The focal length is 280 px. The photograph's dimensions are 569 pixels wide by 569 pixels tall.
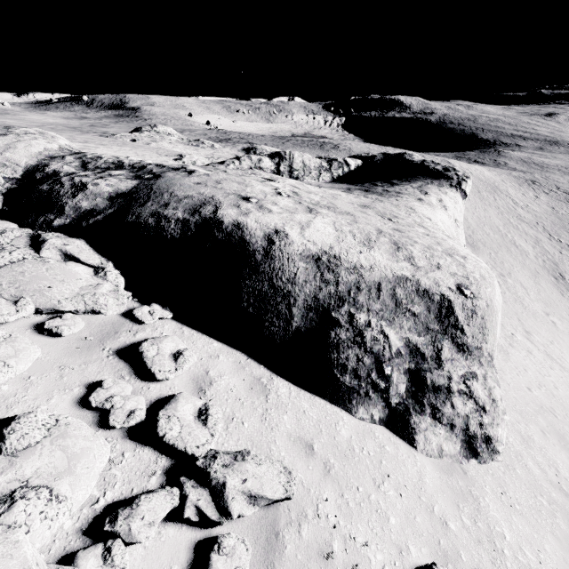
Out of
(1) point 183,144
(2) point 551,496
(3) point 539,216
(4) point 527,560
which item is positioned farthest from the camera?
(3) point 539,216

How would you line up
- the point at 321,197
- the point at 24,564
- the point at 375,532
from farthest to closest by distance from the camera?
the point at 321,197
the point at 375,532
the point at 24,564

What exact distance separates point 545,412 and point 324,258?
31.7ft

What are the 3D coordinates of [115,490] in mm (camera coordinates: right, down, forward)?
(-2005, 2436, 3367)

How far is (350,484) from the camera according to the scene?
177 inches

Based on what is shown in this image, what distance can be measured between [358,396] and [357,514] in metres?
2.06

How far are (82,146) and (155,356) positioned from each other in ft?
57.3

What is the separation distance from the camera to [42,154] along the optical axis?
973cm

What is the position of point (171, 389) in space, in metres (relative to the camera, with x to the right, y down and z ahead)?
(-1.90, 1.76, 4.76)

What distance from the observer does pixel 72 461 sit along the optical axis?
3197mm

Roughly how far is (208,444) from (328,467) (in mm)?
2005

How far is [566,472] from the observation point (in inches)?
274

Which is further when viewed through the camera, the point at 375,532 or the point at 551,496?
the point at 551,496

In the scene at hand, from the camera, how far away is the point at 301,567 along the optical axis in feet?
11.1

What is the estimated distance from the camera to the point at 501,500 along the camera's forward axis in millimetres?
5344

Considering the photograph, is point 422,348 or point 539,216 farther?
point 539,216

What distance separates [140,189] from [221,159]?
65.2 feet

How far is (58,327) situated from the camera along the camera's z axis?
4820mm

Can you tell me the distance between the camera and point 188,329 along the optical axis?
6.15m

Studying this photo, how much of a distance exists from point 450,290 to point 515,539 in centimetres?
463

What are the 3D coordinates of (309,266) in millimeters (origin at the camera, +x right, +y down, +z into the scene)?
(574, -413, 6445)

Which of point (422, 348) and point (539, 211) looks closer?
point (422, 348)

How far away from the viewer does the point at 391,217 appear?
10.6 m
